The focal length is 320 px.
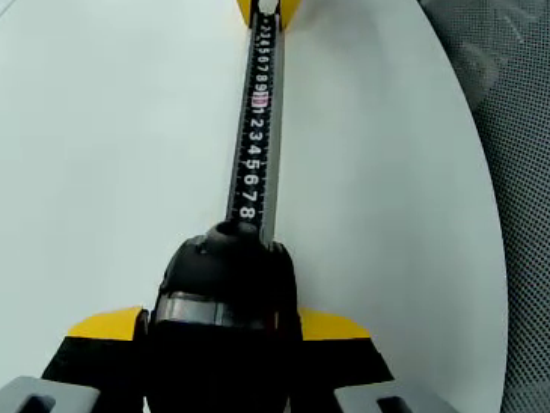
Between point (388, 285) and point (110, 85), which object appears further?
point (110, 85)

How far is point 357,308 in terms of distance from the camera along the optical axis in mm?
175

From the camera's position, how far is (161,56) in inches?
9.42

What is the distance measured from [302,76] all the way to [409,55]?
11.5 centimetres

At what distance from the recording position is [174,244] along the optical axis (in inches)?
7.08

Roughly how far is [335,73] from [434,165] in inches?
4.24

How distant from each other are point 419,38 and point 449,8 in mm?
57

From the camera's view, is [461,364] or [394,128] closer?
[461,364]

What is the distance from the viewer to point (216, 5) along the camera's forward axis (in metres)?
0.273

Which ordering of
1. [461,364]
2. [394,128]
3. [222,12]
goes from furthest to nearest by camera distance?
[222,12] → [394,128] → [461,364]

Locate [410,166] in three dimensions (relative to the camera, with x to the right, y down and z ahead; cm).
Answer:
(9.7, -2.6, 21.2)

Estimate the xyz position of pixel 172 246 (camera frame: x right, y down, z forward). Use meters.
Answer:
(-0.059, 0.024, 0.180)

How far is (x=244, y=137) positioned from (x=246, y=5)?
5.22 inches

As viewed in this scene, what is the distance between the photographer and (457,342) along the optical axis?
0.554 feet

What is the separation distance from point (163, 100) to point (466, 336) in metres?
0.275

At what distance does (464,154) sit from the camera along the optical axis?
0.219 meters

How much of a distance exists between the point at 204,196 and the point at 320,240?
76 millimetres

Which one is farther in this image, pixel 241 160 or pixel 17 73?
pixel 17 73

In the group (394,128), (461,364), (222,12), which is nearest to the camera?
(461,364)

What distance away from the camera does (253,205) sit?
0.597 ft

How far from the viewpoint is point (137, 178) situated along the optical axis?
7.64 inches

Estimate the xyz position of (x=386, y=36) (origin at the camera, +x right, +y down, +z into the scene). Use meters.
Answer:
(0.114, -0.159, 0.265)

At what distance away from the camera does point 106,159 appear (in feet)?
0.649
